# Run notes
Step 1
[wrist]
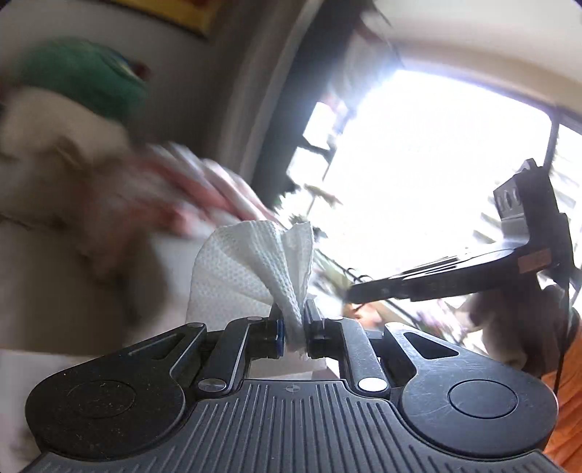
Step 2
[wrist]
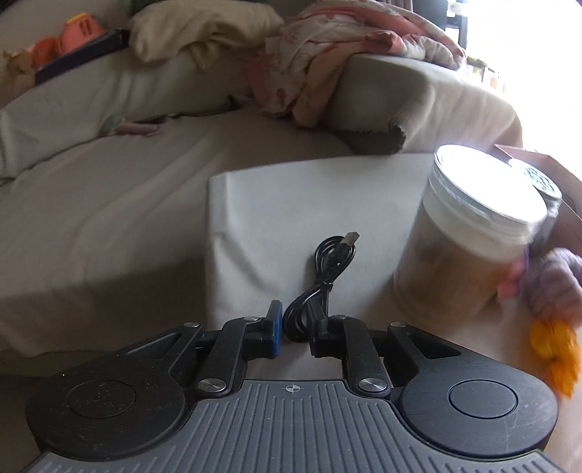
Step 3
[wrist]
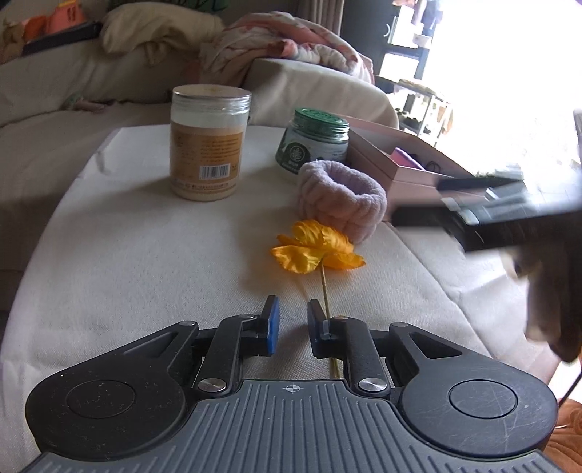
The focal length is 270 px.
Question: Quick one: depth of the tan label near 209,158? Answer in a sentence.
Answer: In this image, the depth of the tan label near 209,158 is roughly 8.7 in.

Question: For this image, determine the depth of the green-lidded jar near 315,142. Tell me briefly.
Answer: The depth of the green-lidded jar near 315,142 is 10.8 in.

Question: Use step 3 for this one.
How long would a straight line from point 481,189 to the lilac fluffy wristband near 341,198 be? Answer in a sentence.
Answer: The distance separating point 481,189 and the lilac fluffy wristband near 341,198 is roughly 5.1 in.

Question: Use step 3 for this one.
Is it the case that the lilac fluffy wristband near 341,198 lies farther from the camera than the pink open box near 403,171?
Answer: no

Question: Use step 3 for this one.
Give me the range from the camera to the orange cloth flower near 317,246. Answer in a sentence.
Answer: Seen from the camera, the orange cloth flower near 317,246 lies at a depth of 7.7 in.

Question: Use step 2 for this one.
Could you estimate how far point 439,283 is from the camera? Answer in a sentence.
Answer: The estimated depth of point 439,283 from the camera is 5.3 in.

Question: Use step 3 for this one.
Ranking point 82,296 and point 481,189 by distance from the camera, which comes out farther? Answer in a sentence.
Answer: Comparing how far point 82,296 and point 481,189 are from the camera, the farther is point 481,189.

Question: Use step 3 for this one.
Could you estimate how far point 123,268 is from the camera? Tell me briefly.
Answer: The picture puts point 123,268 at a depth of 6.5 in.

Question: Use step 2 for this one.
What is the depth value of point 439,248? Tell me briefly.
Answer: The depth of point 439,248 is 4.9 in.

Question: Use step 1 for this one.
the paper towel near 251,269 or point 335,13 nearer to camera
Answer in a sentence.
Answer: Between point 335,13 and the paper towel near 251,269, the nearer to the camera turns out to be the paper towel near 251,269.

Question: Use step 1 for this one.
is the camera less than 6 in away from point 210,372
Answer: yes

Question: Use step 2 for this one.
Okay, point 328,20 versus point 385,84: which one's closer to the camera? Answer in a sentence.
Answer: Of point 328,20 and point 385,84, the shallower in depth is point 385,84.

